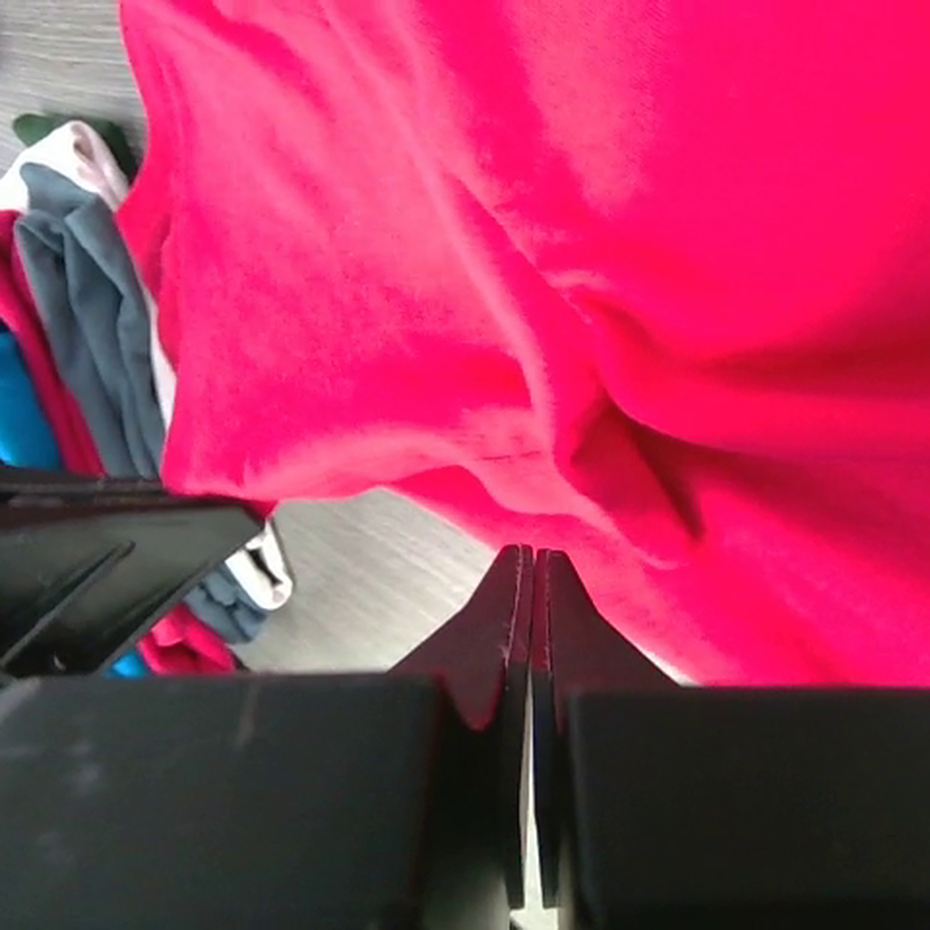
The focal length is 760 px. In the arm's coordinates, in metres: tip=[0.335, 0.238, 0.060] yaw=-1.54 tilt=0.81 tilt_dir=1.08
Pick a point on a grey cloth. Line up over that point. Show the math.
Grey cloth: at (101, 330)
Spot straight below the gripper: (582, 525)
Gap right in the picture ≈ -0.243 m
Gap up in the picture ≈ -0.013 m, after correcting for the viewing angle (in raw pixels, the point is above the landing spot)
Picture right, in the arm's axes = (cos(yaw), sin(yaw)) = (cos(-1.54), sin(-1.54)) = (0.031, -1.000)
Picture up, in the arm's axes = (-sin(yaw), cos(yaw)) = (1.000, 0.031)
Move = gap right × picture right + gap up × picture up = -0.243 × (0.031, -1.000) + (-0.013) × (1.000, 0.031) = (-0.021, 0.243) m
Goal = tip + move = (0.335, 0.238) + (-0.021, 0.243) = (0.314, 0.481) m
Distance to move = √((-0.021)² + 0.243²) = 0.244 m
Already lined up (within 0.02 m)? 0.244 ≥ 0.02, so no
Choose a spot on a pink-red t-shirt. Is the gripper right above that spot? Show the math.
Pink-red t-shirt: at (20, 330)
Spot straight below the gripper: (582, 525)
Gap right in the picture ≈ -0.253 m
Gap up in the picture ≈ -0.009 m, after correcting for the viewing angle (in raw pixels, the point is above the landing spot)
Picture right, in the arm's axes = (cos(yaw), sin(yaw)) = (cos(-1.54), sin(-1.54)) = (0.031, -1.000)
Picture up, in the arm's axes = (-sin(yaw), cos(yaw)) = (1.000, 0.031)
Move = gap right × picture right + gap up × picture up = -0.253 × (0.031, -1.000) + (-0.009) × (1.000, 0.031) = (-0.017, 0.253) m
Goal = tip + move = (0.335, 0.238) + (-0.017, 0.253) = (0.318, 0.491) m
Distance to move = √((-0.017)² + 0.253²) = 0.254 m
Lined up (within 0.02 m)? 0.254 ≥ 0.02, so no
